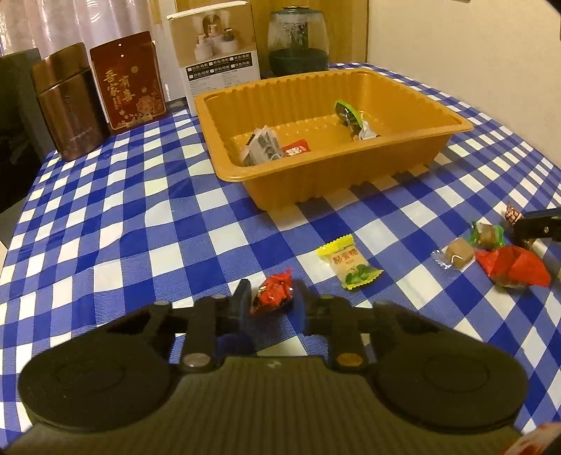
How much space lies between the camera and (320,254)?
19.3 centimetres

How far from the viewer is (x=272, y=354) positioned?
14.6 centimetres

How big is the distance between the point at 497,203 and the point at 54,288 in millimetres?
471

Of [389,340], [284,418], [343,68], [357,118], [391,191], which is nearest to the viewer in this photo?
[284,418]

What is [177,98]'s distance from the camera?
1.623ft

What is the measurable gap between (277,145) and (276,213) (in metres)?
0.072

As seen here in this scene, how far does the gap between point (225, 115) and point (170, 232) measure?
7.17 inches

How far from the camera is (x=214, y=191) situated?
259 millimetres

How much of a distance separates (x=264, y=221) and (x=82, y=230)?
0.201 m

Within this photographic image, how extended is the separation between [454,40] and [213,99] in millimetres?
541

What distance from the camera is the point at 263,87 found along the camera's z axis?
31.9cm

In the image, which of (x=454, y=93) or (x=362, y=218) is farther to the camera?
(x=454, y=93)

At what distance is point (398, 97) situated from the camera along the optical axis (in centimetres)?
30.1

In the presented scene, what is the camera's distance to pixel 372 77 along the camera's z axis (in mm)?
335

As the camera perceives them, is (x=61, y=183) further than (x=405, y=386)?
Yes

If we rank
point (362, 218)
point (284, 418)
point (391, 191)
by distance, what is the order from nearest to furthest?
point (284, 418) → point (362, 218) → point (391, 191)

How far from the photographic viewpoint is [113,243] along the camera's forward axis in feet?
0.705

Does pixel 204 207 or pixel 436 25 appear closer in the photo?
pixel 204 207

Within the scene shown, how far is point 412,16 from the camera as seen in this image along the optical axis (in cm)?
42.3

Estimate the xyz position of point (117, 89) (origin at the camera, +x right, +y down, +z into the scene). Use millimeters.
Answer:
(-263, -222, 341)

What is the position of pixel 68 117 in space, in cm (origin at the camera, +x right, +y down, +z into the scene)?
(-33.7, -17.1, 30.6)

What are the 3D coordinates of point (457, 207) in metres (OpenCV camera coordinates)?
(0.187, -0.015, 0.219)

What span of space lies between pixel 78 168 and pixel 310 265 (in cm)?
38.1
